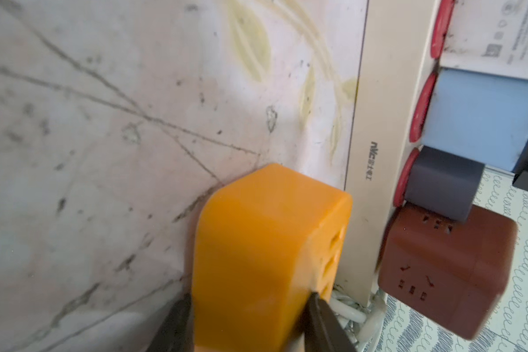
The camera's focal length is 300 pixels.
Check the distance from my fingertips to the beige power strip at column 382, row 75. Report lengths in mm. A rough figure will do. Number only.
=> 120
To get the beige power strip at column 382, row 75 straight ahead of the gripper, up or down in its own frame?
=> up
